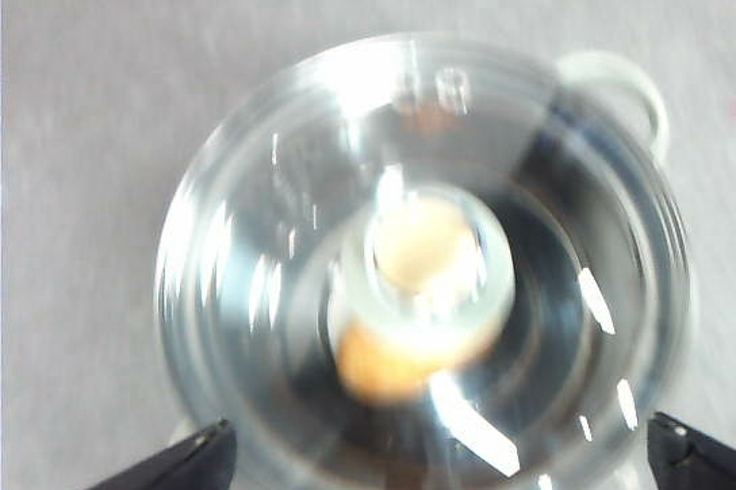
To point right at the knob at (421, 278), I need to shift 0.8 cm to the left and 0.3 cm up.
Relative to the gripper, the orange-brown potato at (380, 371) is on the left.
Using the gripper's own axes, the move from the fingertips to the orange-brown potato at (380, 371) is 3.1 cm to the left, 6.2 cm down and 16.0 cm forward.
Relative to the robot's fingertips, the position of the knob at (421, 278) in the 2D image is higher.
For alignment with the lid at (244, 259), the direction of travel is left.
